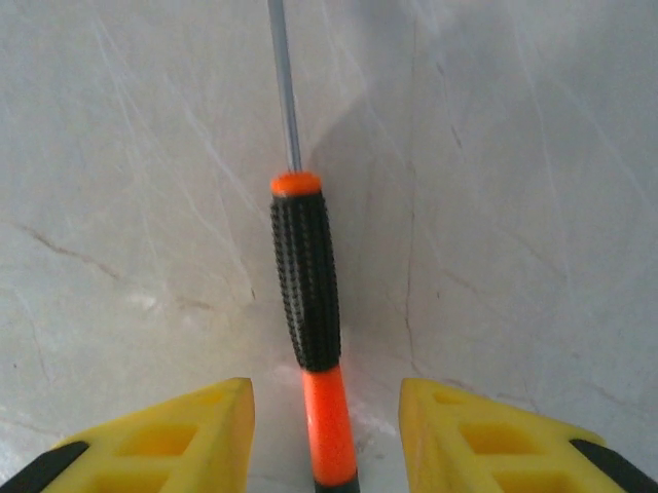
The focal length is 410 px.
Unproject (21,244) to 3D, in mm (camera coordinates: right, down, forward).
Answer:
(-74, -1, 97)

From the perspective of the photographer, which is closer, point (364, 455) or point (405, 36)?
point (405, 36)

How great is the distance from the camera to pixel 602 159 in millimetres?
96

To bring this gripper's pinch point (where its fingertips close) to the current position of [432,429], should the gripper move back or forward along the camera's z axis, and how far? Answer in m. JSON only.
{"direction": "back", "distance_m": 0.025}

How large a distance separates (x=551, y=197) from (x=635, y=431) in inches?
2.97

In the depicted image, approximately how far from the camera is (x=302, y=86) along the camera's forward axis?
91 mm

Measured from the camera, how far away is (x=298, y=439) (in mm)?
112

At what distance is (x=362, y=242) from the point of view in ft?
0.326

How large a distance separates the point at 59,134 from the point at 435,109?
0.086 m

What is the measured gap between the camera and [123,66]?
88 millimetres

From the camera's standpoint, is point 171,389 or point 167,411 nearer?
point 167,411

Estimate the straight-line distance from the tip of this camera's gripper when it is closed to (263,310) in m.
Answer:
0.027

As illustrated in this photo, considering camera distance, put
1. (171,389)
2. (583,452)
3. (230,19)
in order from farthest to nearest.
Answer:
(171,389), (230,19), (583,452)

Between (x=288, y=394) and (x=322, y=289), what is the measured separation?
0.037 m

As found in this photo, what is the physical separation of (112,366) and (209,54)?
8.2 cm

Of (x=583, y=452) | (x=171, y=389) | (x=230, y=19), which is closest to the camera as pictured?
(x=583, y=452)

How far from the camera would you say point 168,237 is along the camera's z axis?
9.8 cm

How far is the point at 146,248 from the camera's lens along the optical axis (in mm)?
98

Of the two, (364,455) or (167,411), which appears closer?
(167,411)

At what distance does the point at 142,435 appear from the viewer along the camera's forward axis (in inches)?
2.71

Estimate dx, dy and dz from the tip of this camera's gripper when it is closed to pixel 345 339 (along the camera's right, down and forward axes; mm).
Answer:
(5, -11, 13)

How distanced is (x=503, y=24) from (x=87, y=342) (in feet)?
0.414

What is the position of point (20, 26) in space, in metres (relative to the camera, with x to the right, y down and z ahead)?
(-0.065, -0.048, 0.086)

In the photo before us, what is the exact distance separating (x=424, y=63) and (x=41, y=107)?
8.7 centimetres

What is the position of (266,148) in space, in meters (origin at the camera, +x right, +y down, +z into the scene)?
(-0.013, -0.023, 0.093)

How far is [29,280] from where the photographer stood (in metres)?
0.099

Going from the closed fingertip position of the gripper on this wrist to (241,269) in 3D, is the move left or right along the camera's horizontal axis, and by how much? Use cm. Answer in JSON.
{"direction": "left", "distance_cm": 2.1}
